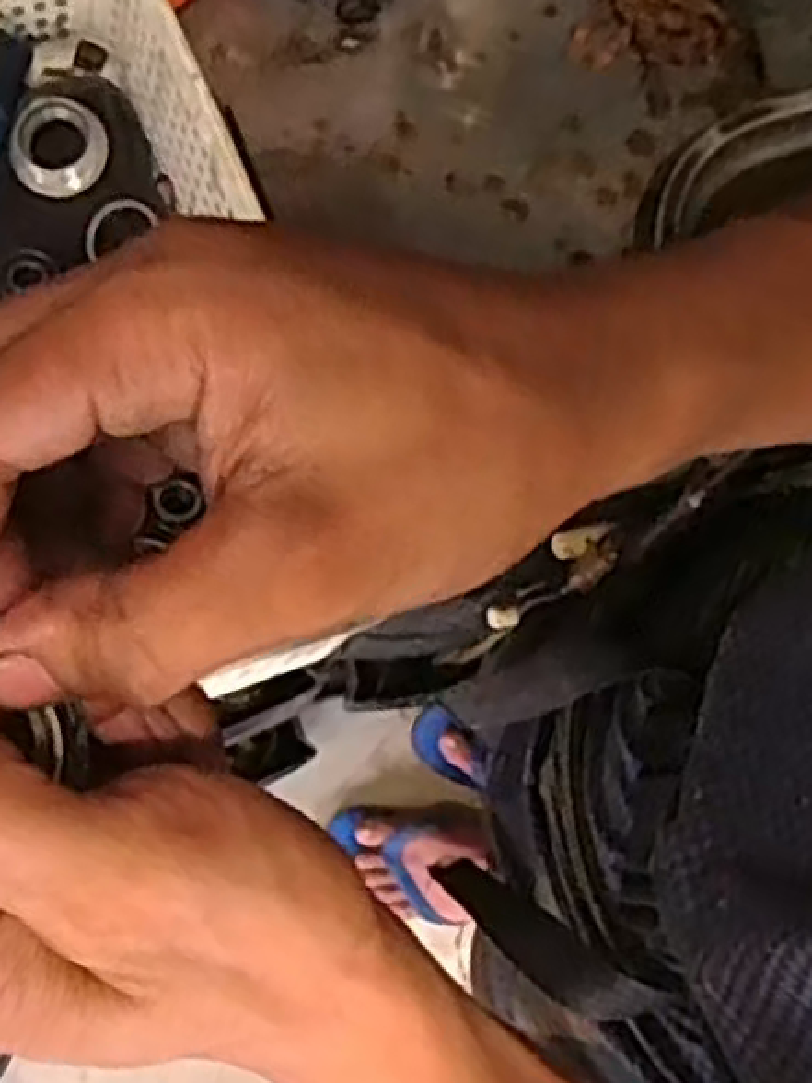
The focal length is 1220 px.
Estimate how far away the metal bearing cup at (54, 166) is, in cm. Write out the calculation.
Endpoints: (58, 95), (58, 200)
True size ≈ 4.7 cm
Size in pixels = 200 − 95 = 105 px
Distance = focal length × true size ÷ size in pixels = 1220 × 4.7 ÷ 105 = 54.6 cm
